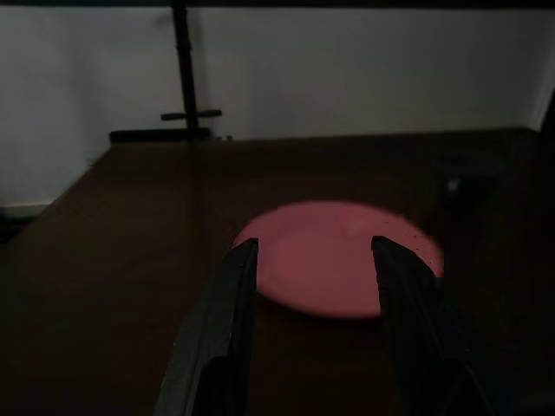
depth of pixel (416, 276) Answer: About 8 cm.
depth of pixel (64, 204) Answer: About 46 cm.
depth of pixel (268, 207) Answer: About 45 cm.
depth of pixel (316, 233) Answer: About 37 cm.
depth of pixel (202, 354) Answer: About 6 cm.
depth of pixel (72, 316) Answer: About 27 cm.
